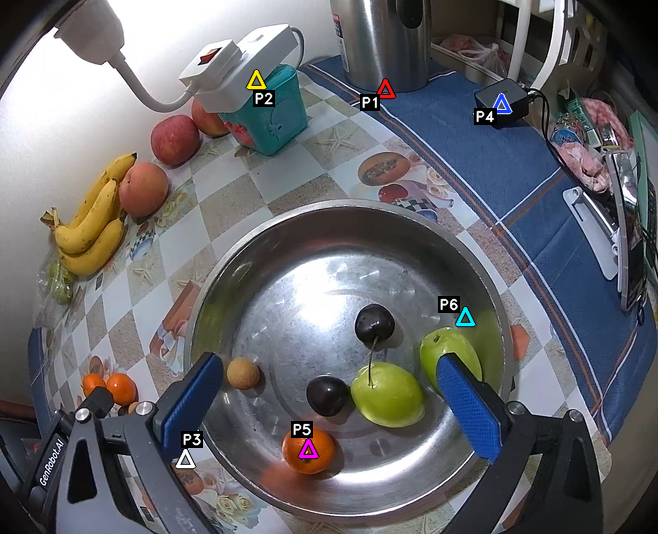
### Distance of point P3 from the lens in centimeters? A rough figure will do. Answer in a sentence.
Point P3 has a depth from the camera of 17 cm.

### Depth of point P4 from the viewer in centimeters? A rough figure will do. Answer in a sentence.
Point P4 sits 18 cm from the camera.

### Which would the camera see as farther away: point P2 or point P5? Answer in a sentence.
In terms of distance to the camera, between point P2 and point P5 the larger belongs to point P2.

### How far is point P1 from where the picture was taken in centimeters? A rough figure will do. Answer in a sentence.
The camera sees point P1 at a depth of 25 cm.

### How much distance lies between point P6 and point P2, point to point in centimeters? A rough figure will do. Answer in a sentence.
Going straight from point P6 to point P2 covers 26 cm.

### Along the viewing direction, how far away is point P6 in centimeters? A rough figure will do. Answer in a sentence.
The camera is separated from point P6 by 16 cm.

